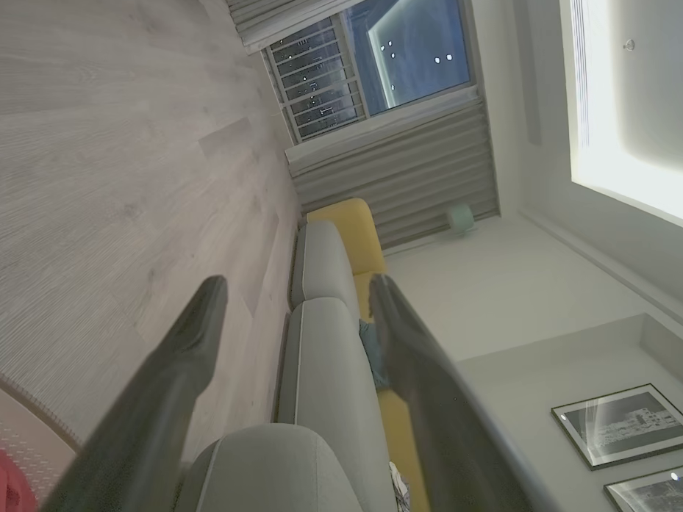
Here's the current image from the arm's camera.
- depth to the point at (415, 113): 355 centimeters
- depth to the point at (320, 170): 371 centimeters
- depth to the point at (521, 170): 373 centimeters
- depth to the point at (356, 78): 353 centimeters
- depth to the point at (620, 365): 247 centimeters
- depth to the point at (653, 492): 183 centimeters
